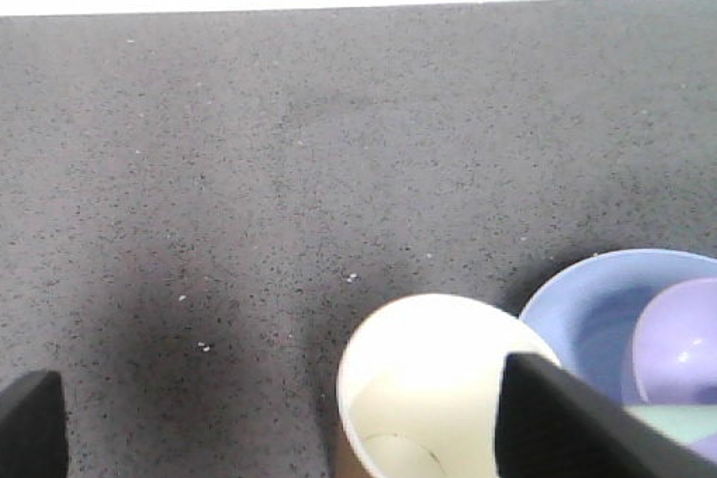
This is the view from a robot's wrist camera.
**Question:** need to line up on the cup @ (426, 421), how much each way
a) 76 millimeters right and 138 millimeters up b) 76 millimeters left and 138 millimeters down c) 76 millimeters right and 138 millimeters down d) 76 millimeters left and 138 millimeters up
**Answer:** c

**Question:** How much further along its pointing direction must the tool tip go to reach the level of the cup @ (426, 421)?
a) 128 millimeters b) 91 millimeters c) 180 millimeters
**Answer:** c

